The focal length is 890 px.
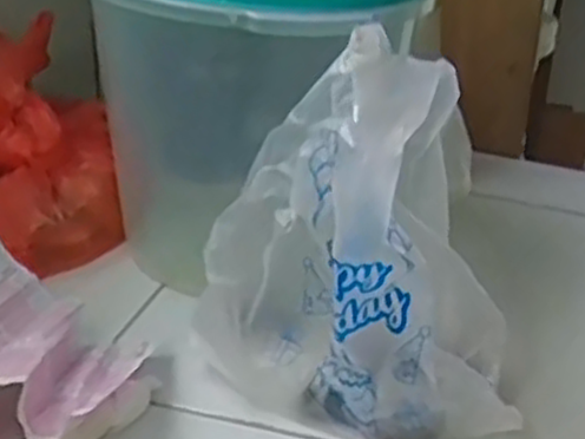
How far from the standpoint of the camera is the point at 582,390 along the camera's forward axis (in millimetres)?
1033

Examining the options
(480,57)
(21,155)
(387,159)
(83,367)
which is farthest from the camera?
(480,57)

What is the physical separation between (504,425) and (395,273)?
0.437ft

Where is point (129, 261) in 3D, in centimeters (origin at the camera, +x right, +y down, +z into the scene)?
(-12.7, 3.4, 72.3)

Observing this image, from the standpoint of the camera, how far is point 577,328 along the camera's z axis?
990 mm

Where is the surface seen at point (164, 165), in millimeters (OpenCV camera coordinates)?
(-97, -41, 709)

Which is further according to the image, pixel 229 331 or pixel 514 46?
pixel 514 46

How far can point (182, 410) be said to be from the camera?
56.3 centimetres

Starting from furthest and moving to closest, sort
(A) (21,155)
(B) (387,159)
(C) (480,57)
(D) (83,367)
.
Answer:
(C) (480,57)
(A) (21,155)
(D) (83,367)
(B) (387,159)

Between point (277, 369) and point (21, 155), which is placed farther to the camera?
point (21, 155)

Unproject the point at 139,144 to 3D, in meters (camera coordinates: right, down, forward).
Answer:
(-0.114, -0.056, 0.699)

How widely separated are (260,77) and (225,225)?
0.16m

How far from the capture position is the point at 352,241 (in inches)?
18.24

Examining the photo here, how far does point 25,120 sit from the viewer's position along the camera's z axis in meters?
0.70

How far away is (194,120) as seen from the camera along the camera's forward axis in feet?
2.28

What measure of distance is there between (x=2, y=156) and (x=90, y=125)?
0.08 meters

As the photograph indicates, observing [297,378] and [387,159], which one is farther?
[297,378]

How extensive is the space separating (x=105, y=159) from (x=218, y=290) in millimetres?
212

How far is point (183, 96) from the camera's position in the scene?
0.69 m

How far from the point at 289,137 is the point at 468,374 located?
0.600ft

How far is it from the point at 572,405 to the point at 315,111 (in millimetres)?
666

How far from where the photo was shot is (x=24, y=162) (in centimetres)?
70.5

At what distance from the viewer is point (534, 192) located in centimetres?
97.1
